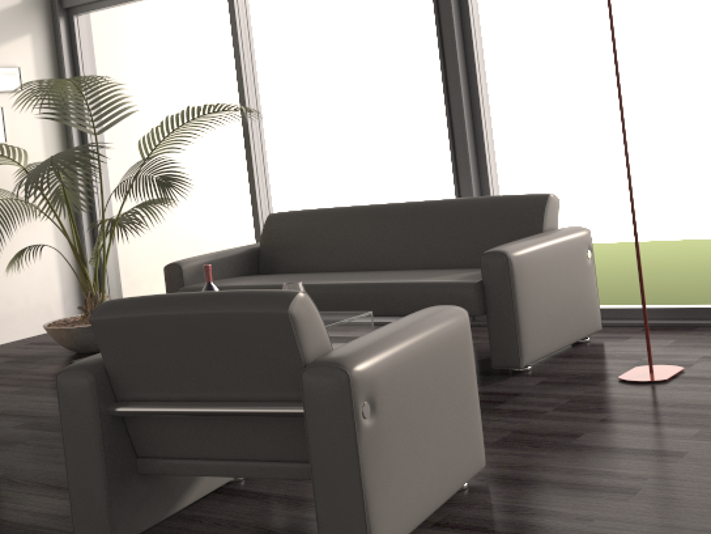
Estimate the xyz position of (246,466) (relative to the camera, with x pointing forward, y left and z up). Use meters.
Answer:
(3.20, 0.30, -0.53)

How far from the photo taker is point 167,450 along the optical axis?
10.8 feet

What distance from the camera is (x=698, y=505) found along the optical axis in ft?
10.4

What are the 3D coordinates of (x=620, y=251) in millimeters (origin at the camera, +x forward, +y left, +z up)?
(8784, -1992, 119)

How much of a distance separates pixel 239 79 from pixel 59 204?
5.33ft

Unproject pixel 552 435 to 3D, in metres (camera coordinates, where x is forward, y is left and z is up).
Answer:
(4.03, -0.67, -0.56)

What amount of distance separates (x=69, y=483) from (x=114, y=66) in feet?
18.6

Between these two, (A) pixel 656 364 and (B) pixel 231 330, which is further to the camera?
(A) pixel 656 364

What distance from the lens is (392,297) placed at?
522 cm

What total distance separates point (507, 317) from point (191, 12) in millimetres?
5136

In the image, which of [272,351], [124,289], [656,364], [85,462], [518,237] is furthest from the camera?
[124,289]

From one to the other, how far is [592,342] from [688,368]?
785mm

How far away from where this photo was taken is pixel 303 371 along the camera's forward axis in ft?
9.60

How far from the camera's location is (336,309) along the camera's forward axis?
5422 millimetres

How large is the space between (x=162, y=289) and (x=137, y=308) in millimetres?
5778

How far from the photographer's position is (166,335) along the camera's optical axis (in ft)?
10.2

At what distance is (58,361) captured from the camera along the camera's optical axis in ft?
22.0

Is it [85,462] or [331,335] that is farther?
[331,335]

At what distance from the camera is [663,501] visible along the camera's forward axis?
325 centimetres

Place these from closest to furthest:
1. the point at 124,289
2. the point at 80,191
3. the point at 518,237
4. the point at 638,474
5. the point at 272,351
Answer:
the point at 272,351 < the point at 638,474 < the point at 518,237 < the point at 80,191 < the point at 124,289

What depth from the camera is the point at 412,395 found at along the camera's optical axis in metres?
3.15

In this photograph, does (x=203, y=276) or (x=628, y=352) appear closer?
(x=628, y=352)

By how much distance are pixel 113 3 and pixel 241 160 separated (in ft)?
7.12
